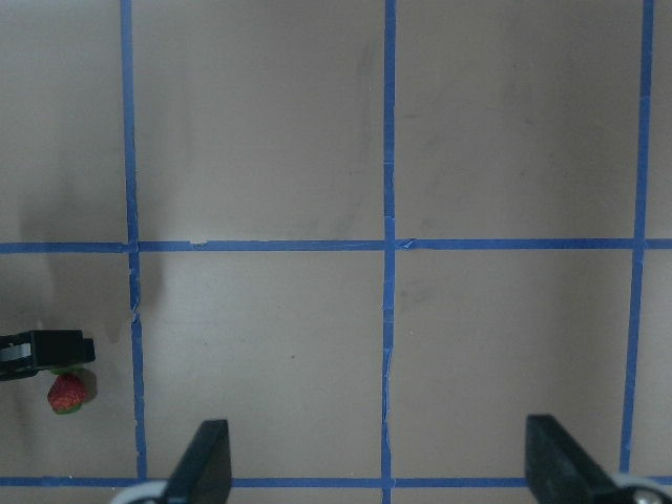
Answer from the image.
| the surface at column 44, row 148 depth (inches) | 17.8 |
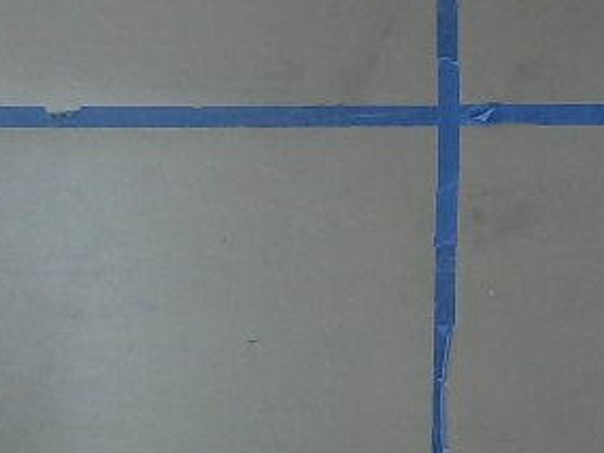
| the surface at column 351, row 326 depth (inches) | 18.8 |
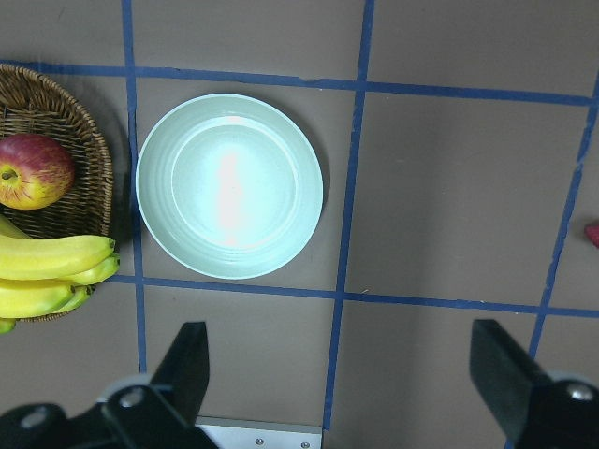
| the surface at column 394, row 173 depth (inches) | 18.7 |
